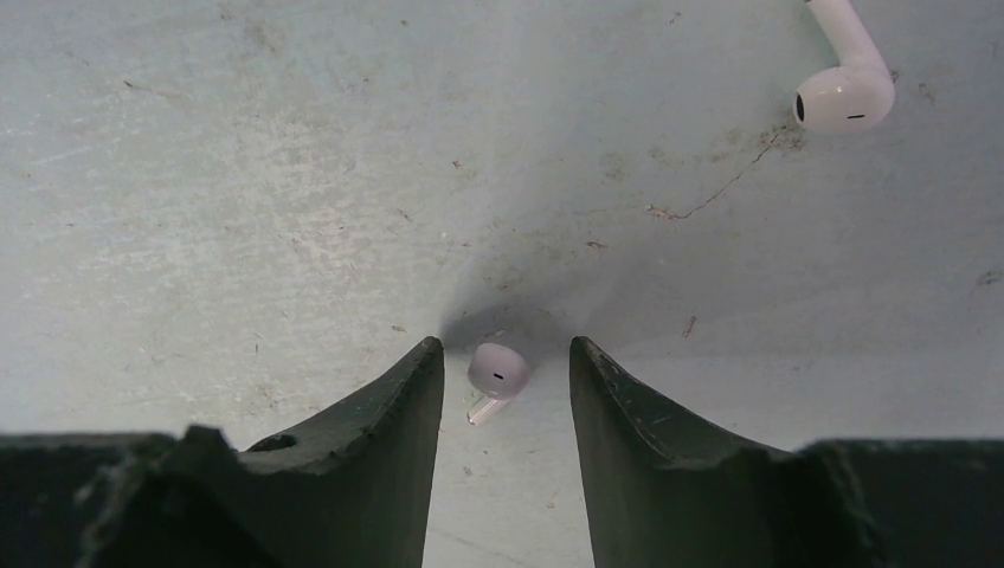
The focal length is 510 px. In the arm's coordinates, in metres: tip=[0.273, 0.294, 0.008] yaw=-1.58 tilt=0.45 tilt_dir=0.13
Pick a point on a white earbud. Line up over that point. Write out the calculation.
White earbud: pixel (500, 369)
Going straight down, the gripper lands at: (503, 345)
Offset right in the image: about -0.001 m
Offset up in the image: about -0.004 m
Image right, in the arm's axes = (cos(yaw), sin(yaw)) = (cos(-1.58), sin(-1.58)) = (-0.009, -1.000)
Image up, in the arm's axes = (-sin(yaw), cos(yaw)) = (1.000, -0.009)
Move = offset right * image right + offset up * image up = -0.001 * (-0.009, -1.000) + (-0.004) * (1.000, -0.009) = (-0.004, 0.001) m
Target = tip + move = (0.273, 0.294) + (-0.004, 0.001) = (0.269, 0.295) m
Distance to move = sqrt((-0.004)^2 + 0.001^2) = 0.004 m
Lined up already (within 0.02 m)? 0.004 < 0.02, so yes
